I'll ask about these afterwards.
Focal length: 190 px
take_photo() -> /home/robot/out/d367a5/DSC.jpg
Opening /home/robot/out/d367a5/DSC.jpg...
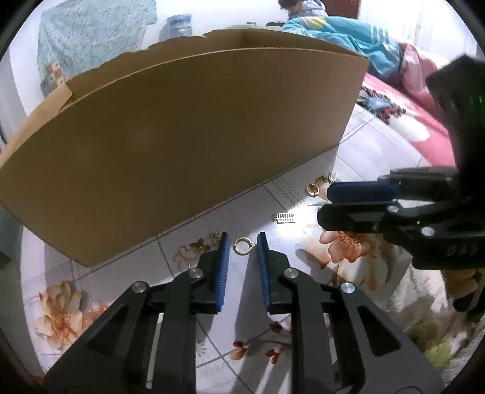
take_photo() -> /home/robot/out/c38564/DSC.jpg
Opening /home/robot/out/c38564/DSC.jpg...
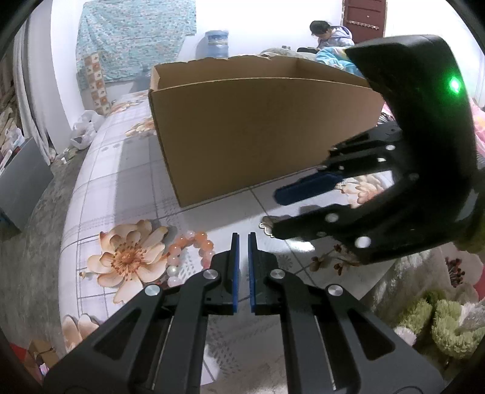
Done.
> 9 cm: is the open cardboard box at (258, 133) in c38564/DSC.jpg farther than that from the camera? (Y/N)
Y
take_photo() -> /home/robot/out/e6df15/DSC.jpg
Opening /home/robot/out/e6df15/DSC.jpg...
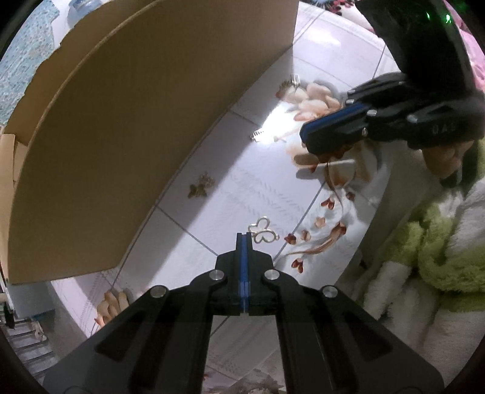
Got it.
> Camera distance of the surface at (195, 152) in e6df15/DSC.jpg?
The surface at (195, 152) in e6df15/DSC.jpg has a depth from the camera of 14.4 cm.
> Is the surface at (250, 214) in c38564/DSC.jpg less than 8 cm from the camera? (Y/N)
N
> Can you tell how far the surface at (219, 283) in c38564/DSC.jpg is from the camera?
The distance from the camera to the surface at (219, 283) in c38564/DSC.jpg comes out to 7.7 cm.
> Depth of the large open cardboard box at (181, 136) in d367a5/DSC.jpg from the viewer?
From the look of it, the large open cardboard box at (181, 136) in d367a5/DSC.jpg is 8.4 cm from the camera.
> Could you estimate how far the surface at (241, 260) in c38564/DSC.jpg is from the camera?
Seen from the camera, the surface at (241, 260) in c38564/DSC.jpg lies at a depth of 14.3 cm.
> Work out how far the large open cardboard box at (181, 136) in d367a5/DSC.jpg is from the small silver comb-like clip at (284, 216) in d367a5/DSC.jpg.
The segment joining the large open cardboard box at (181, 136) in d367a5/DSC.jpg and the small silver comb-like clip at (284, 216) in d367a5/DSC.jpg has a length of 9.9 cm.
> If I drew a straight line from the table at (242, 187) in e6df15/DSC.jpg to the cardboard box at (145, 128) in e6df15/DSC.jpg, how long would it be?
distance from the table at (242, 187) in e6df15/DSC.jpg to the cardboard box at (145, 128) in e6df15/DSC.jpg is roughly 8.0 cm
